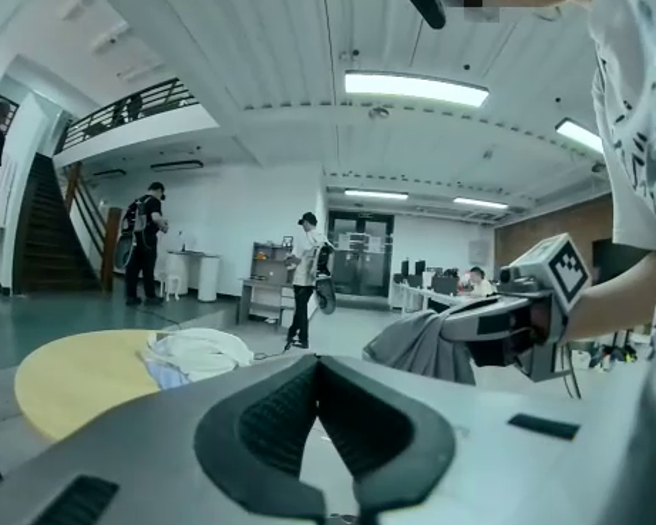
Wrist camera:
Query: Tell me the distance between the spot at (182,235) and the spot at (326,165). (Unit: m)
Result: 3.06
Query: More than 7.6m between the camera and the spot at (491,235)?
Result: Nope
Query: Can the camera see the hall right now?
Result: Yep
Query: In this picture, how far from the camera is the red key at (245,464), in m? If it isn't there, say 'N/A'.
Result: N/A
